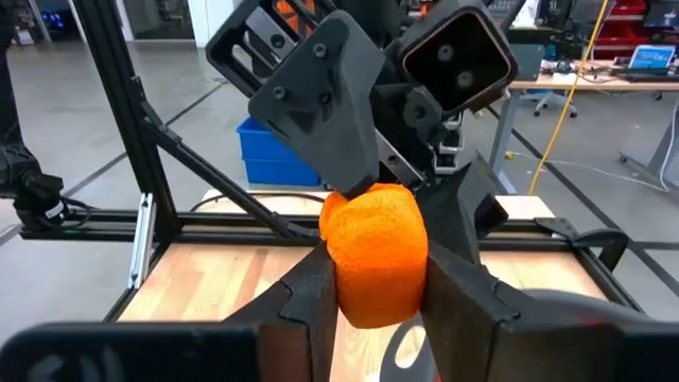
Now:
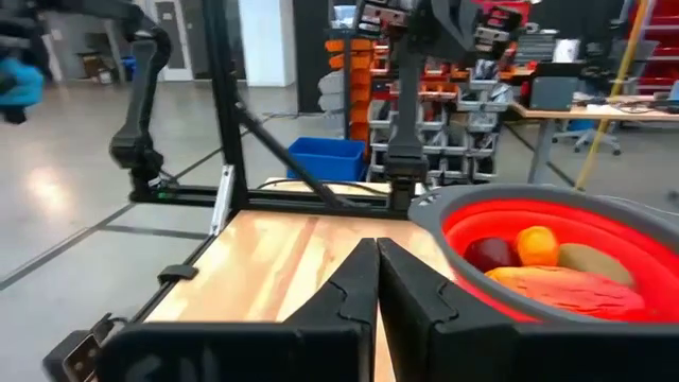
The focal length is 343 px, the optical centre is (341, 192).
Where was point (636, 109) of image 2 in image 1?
[598, 78]
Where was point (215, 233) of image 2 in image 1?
[136, 285]
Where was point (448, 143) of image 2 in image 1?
hidden
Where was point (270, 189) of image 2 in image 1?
[206, 211]
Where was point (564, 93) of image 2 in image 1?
[532, 62]
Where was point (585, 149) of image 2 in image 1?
[544, 113]
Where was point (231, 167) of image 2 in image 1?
[150, 195]
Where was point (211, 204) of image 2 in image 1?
[131, 240]
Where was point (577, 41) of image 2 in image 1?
[540, 0]
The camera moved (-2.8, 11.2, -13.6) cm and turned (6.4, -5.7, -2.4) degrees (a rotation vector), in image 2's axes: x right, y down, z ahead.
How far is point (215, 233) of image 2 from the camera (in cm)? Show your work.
In image 1: (136, 285)
Lens distortion: small
With the camera's turn undone = (136, 285) rotated by (-6.4, 5.7, 2.4) degrees = (169, 313)
Shift in y = 313 - 233 = 80 px
Pixels from centre = 313 - 192 = 121 px
Depth = (focal length * move down - pixels from centre * move ahead) / shift = (343 * 11.2 - 121 * (-13.6)) / 80 = (3841.6 - (-1645.6)) / 80 = 5487.2 / 80 = 68.6 cm
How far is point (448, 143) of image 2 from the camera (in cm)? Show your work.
In image 1: hidden, so can't triangulate
Depth by eye: about 231.5 cm
